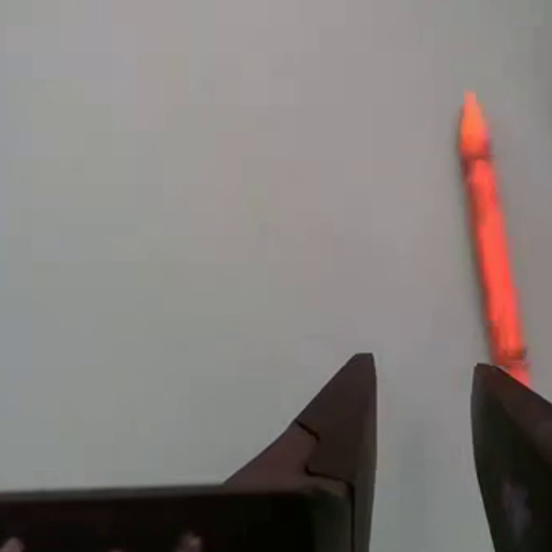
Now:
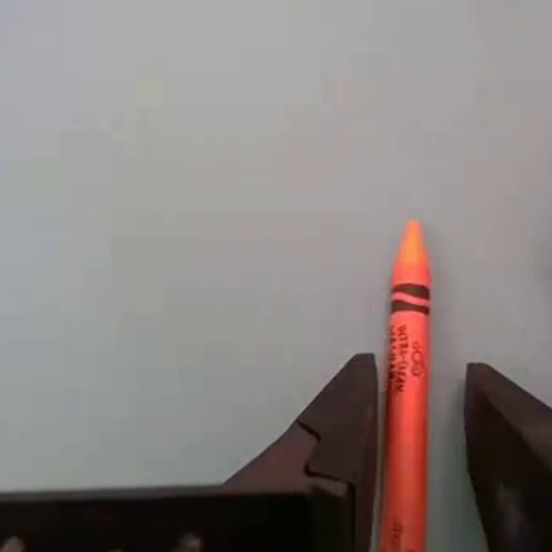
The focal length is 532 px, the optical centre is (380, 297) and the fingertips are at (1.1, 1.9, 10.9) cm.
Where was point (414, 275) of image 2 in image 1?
[479, 147]
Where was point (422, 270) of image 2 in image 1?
[485, 142]
